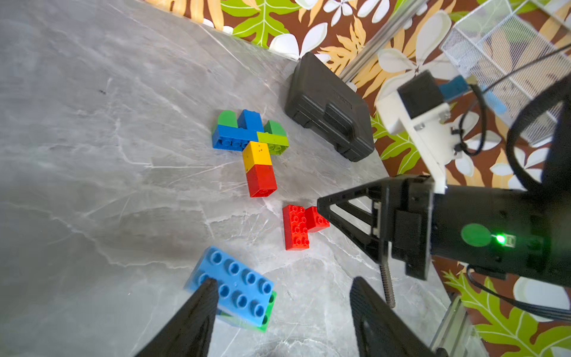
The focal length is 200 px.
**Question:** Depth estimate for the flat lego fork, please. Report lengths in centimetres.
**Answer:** 30.9

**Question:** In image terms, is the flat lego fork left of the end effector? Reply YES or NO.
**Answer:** YES

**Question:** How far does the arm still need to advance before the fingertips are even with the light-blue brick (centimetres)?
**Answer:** 3.9

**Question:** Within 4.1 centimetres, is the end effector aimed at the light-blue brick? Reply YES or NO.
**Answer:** NO

